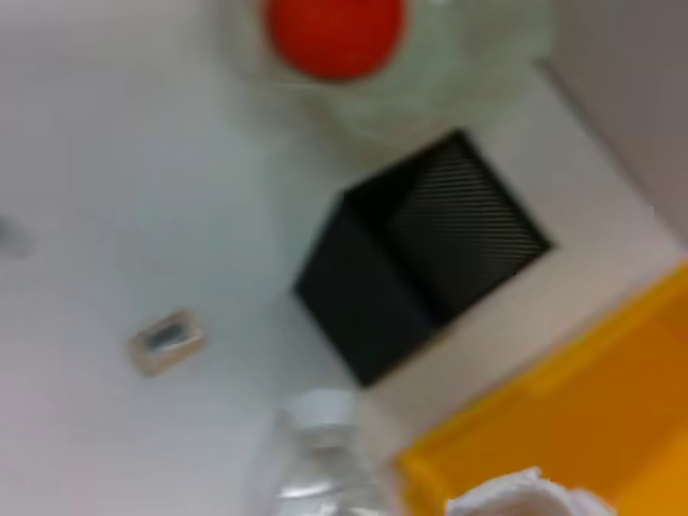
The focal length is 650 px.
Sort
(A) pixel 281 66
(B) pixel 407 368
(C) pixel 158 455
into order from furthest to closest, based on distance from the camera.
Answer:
(A) pixel 281 66 > (B) pixel 407 368 > (C) pixel 158 455

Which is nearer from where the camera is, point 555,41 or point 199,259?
point 199,259

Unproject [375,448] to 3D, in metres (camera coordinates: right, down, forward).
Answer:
(0.013, 0.098, 0.337)

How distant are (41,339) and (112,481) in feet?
0.25

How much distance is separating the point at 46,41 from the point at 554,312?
0.34m

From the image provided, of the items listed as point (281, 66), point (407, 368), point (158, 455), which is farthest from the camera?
point (281, 66)

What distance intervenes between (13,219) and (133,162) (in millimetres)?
68

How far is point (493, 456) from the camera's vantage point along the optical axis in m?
0.35

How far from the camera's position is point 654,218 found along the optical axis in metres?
0.44

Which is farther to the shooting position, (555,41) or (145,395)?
(555,41)

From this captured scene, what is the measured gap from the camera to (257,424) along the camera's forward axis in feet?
1.07

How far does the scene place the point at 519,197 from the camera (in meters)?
0.42

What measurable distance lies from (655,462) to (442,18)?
0.31m

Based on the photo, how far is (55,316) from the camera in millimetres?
324

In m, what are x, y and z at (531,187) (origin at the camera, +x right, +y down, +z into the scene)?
(0.117, -0.047, 0.423)

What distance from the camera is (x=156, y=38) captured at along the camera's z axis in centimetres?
39.7

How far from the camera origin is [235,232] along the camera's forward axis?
1.190 feet

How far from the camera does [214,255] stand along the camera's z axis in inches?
13.98

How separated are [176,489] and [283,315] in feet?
0.33

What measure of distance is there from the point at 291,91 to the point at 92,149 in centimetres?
12.2

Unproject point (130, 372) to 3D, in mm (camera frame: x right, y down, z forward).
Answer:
(-109, 56, 322)

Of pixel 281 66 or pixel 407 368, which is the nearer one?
pixel 407 368

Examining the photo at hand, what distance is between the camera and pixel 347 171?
1.294ft
